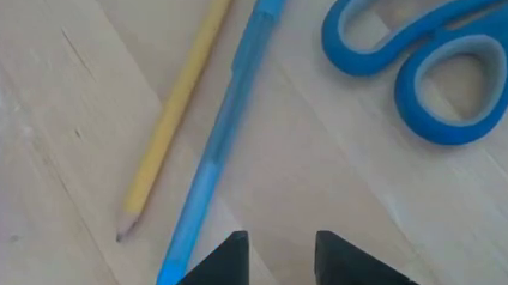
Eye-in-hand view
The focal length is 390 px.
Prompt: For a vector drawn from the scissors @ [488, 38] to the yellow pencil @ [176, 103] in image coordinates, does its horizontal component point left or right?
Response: left

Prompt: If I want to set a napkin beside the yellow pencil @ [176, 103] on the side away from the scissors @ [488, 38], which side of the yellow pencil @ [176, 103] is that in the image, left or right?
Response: left

